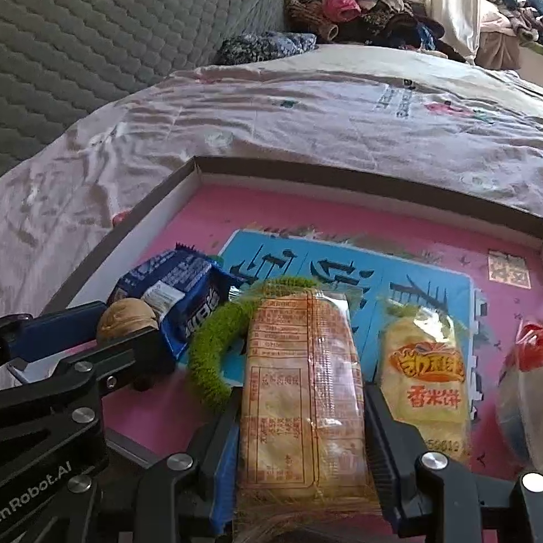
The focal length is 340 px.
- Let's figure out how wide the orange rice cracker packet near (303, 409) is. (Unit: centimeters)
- I'd estimate 3.7 cm.
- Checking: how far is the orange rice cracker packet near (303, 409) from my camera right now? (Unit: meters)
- The depth is 0.098 m.
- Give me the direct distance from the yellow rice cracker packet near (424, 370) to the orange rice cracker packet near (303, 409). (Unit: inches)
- It comes to 2.5 in.
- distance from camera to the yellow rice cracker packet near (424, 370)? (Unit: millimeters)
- 136 mm, roughly.
